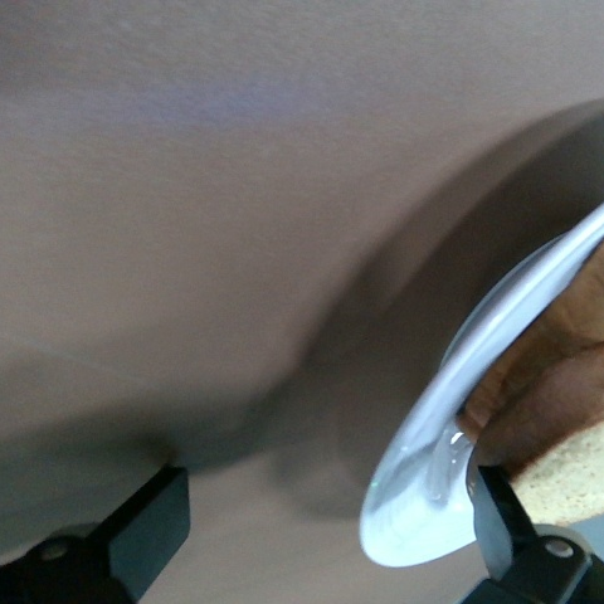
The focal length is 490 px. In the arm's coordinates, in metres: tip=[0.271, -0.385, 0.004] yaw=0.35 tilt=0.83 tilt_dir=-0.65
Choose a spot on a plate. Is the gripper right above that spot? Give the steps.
Plate: at (429, 503)
Going straight down, the gripper lands at: (333, 491)
Gap right in the image ~ 0.036 m
Gap up in the image ~ -0.031 m
Image right, in the arm's axes = (cos(yaw), sin(yaw)) = (cos(0.35), sin(0.35)) = (0.939, 0.343)
Image up, in the arm's axes = (-sin(yaw), cos(yaw)) = (-0.343, 0.939)
Move = gap right * image right + gap up * image up = 0.036 * (0.939, 0.343) + (-0.031) * (-0.343, 0.939) = (0.044, -0.017) m
Target = tip + move = (0.271, -0.385) + (0.044, -0.017) = (0.315, -0.402) m
Distance to move = sqrt(0.044**2 + (-0.017)**2) = 0.047 m
Lined up (within 0.02 m)? 0.047 >= 0.02, so no
